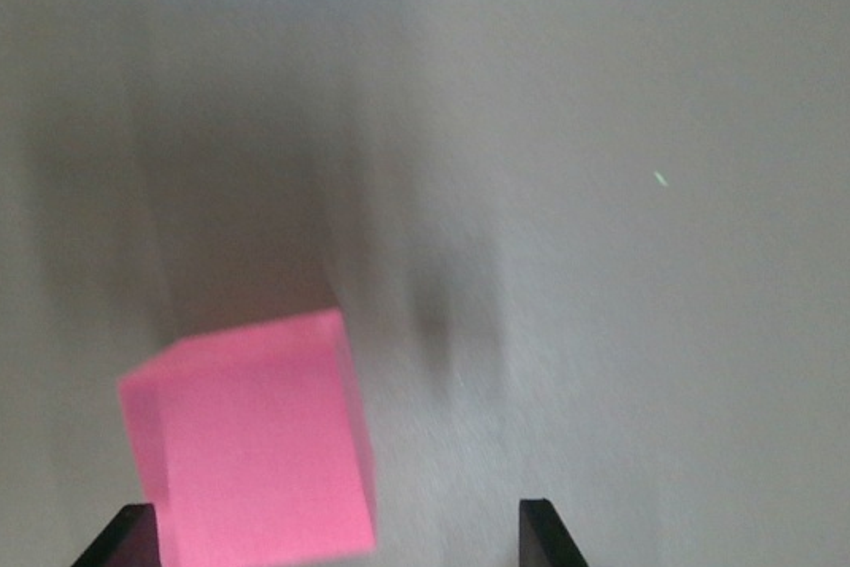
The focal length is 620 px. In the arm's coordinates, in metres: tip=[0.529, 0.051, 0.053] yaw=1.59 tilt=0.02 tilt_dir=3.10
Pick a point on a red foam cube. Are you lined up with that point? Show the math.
Red foam cube: pixel (256, 451)
Where the gripper would land: (340, 505)
Gap right in the image: about -0.023 m
Gap up in the image: about 0.015 m
Image right, in the arm's axes = (cos(yaw), sin(yaw)) = (cos(1.59), sin(1.59)) = (-0.019, 1.000)
Image up, in the arm's axes = (-sin(yaw), cos(yaw)) = (-1.000, -0.019)
Move = gap right * image right + gap up * image up = -0.023 * (-0.019, 1.000) + 0.015 * (-1.000, -0.019) = (-0.015, -0.023) m
New position = tip + move = (0.529, 0.051) + (-0.015, -0.023) = (0.514, 0.028) m
Length of the move = sqrt((-0.015)^2 + (-0.023)^2) = 0.027 m
Lined up (within 0.02 m)? 0.027 >= 0.02, so no
